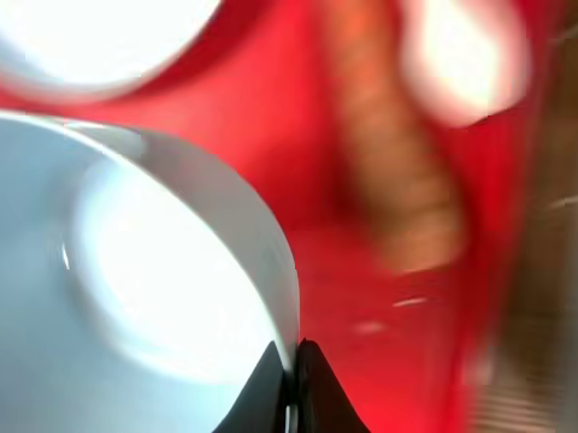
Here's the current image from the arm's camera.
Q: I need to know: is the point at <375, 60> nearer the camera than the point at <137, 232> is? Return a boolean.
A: False
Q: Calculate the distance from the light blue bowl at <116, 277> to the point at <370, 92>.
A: 13.2 cm.
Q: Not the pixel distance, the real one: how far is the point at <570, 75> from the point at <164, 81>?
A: 18.8 cm.
